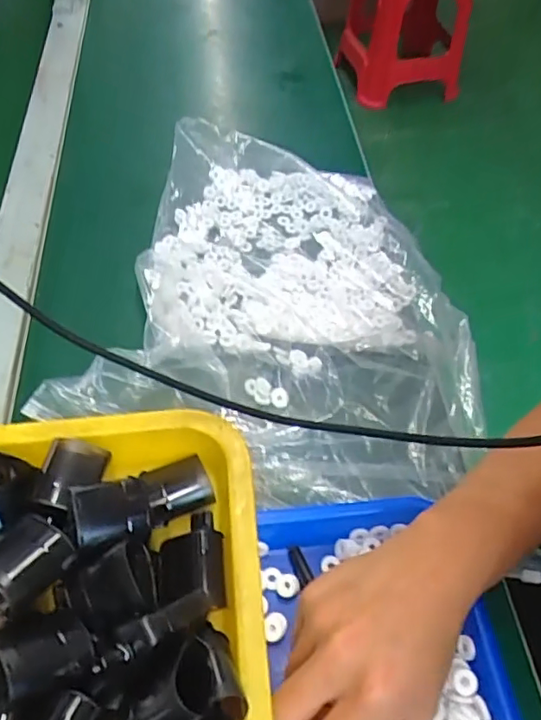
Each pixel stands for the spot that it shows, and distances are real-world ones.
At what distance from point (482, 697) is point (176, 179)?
0.50 metres

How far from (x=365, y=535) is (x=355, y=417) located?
0.09m

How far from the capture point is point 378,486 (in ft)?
1.31

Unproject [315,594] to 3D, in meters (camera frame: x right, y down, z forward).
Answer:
(0.026, 0.132, 0.312)

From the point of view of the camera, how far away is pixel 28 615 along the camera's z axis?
0.940 ft

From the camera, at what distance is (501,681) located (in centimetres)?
31.5

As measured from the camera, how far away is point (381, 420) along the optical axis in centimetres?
43.6

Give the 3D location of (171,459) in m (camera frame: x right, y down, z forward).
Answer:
(-0.068, 0.069, 0.381)

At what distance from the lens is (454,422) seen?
44.5 centimetres

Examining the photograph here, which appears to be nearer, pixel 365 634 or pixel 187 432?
pixel 365 634

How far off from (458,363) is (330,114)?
660mm

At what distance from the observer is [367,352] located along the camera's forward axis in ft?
1.52

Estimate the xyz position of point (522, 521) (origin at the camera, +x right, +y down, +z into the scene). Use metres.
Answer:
(0.152, 0.097, 0.335)

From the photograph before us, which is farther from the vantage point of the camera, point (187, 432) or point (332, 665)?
point (187, 432)

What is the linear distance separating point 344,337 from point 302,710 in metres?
0.28

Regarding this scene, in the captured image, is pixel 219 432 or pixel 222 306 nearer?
pixel 219 432

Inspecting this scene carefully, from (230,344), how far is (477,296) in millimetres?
1758

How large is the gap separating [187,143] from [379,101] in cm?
174.5

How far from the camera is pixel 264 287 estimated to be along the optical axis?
500mm

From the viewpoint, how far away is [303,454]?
40.3 cm

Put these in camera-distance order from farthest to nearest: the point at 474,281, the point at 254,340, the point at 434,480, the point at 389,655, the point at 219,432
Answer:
the point at 474,281
the point at 254,340
the point at 434,480
the point at 219,432
the point at 389,655

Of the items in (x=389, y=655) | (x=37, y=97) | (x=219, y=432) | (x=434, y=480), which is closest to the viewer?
(x=389, y=655)

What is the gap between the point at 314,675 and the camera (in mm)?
279
